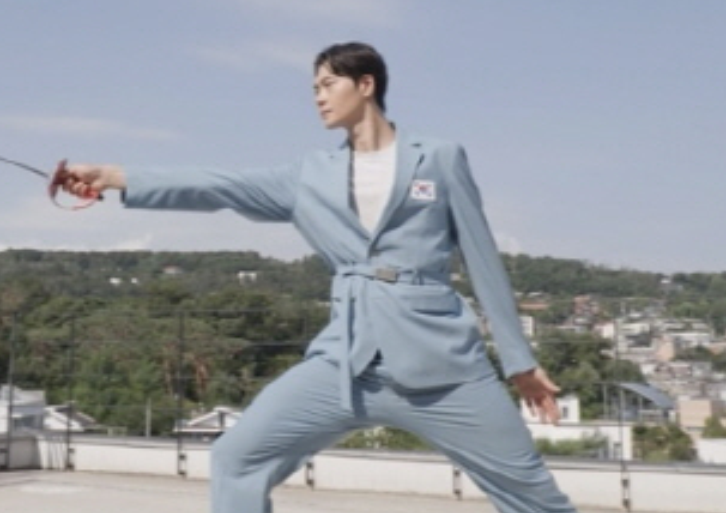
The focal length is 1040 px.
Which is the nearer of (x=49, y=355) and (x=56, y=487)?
(x=56, y=487)

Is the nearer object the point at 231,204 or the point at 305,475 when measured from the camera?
the point at 231,204

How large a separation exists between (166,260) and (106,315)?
10.9 m

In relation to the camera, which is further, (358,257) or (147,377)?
(147,377)

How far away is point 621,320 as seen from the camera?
27.4 ft

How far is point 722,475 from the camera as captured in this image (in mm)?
7720

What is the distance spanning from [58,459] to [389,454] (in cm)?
312

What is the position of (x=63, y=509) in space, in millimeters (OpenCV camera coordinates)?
(-2024, 1705, 6982)

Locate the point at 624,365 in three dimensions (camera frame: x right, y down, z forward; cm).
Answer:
(195, 81, 834)

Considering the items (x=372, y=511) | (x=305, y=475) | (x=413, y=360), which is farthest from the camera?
(x=305, y=475)

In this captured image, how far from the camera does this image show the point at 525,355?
3.43 meters

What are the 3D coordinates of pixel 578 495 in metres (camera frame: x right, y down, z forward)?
(1.52, 1.70, 7.96)

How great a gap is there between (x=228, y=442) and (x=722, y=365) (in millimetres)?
5591

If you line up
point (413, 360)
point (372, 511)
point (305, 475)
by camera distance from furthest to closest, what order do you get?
point (305, 475) → point (372, 511) → point (413, 360)

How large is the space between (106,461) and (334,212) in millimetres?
6840

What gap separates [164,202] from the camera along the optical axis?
3229 millimetres

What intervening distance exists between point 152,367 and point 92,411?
73cm

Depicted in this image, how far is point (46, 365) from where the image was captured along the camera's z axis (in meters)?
9.43

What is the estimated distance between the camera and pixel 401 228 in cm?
319

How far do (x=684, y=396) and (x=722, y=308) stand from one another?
2.40ft

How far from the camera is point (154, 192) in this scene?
3217 mm

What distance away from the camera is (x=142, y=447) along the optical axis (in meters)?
9.22

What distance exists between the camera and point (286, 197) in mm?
3353
